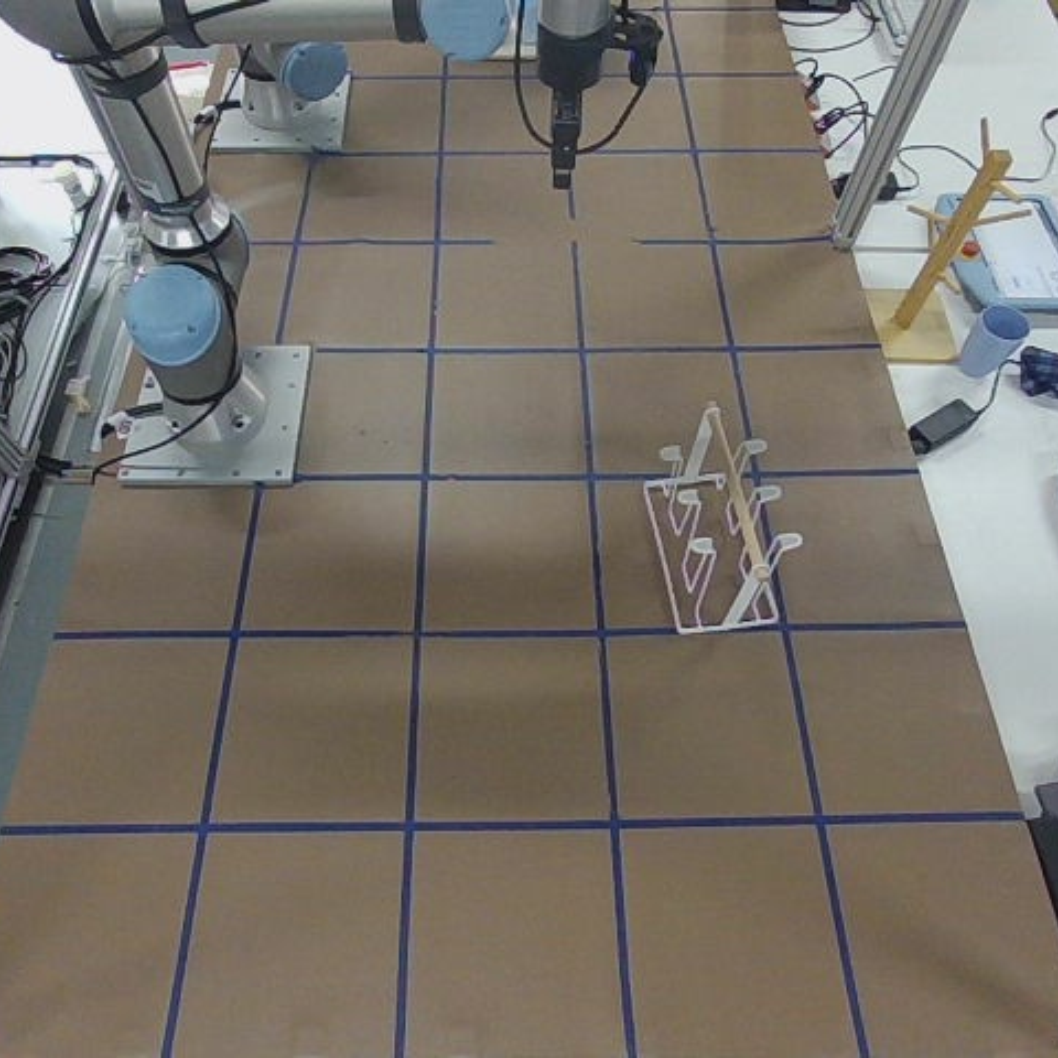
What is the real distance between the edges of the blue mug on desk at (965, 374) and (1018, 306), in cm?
12.5
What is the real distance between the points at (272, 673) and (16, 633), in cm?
124.8
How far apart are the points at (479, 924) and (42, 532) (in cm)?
168.2
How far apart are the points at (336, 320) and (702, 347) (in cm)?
59.2
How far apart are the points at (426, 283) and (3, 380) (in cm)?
134.1
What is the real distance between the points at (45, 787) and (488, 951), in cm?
55.5
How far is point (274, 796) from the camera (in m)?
0.962
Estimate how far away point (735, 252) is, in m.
1.400
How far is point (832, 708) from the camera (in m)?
1.006
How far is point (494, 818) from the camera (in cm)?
94.9
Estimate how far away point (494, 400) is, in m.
1.253
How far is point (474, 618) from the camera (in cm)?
107.0
